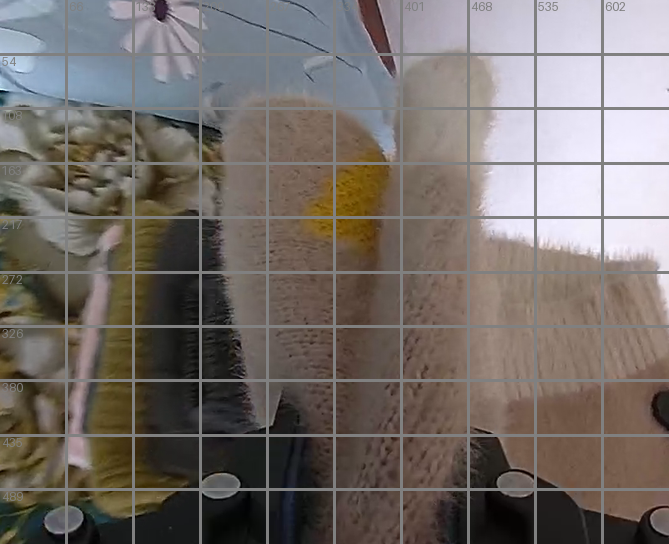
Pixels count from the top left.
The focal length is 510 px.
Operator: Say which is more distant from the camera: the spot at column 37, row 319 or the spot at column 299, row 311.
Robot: The spot at column 37, row 319
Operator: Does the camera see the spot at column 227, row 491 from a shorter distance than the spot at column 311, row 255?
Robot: Yes
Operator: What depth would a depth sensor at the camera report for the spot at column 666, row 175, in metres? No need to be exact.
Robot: 1.43 m
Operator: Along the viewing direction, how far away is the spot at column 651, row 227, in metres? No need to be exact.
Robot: 1.48 m
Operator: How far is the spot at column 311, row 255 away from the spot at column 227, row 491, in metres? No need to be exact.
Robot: 0.06 m
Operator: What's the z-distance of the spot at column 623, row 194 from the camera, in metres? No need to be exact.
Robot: 1.55 m
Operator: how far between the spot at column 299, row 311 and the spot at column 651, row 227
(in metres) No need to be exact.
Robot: 1.73 m
